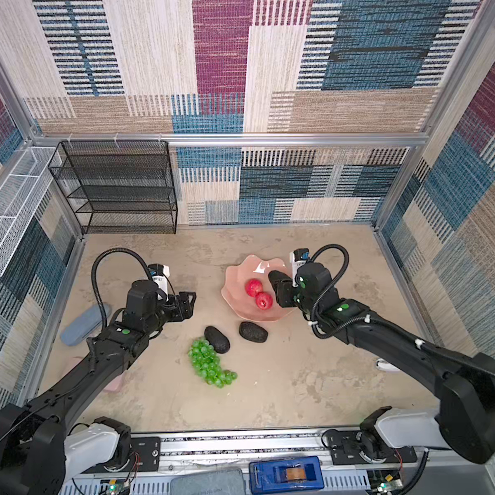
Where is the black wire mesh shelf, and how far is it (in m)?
(105, 185), 1.117 m
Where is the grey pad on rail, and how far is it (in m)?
(222, 481), 0.687 m
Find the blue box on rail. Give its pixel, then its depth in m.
(295, 474), 0.668 m
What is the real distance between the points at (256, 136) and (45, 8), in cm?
60.7
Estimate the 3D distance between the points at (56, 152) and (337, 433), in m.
1.076
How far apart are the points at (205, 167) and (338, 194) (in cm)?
50.6
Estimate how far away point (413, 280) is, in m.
1.071
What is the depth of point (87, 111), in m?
0.902
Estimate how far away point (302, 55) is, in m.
0.798
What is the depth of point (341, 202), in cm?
120.3
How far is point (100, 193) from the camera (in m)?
1.138
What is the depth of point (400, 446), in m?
0.611
